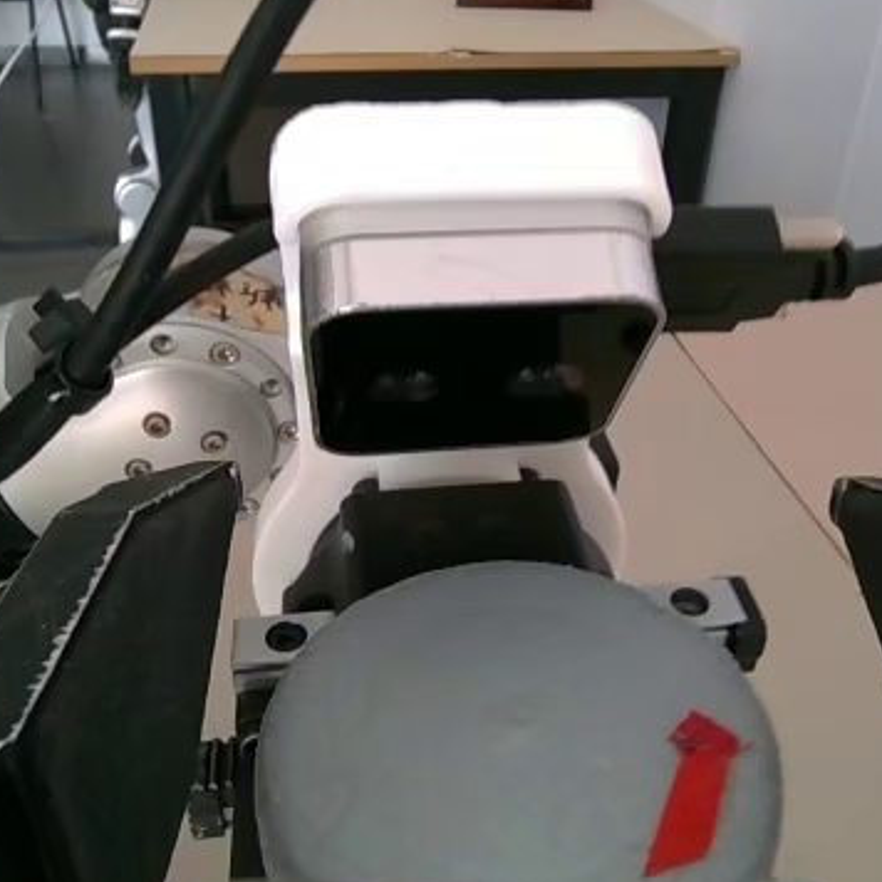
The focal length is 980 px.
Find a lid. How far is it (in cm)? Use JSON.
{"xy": [516, 759], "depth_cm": 8.7}
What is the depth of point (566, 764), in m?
0.09
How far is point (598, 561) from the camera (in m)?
0.15
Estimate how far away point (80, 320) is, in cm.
18.3
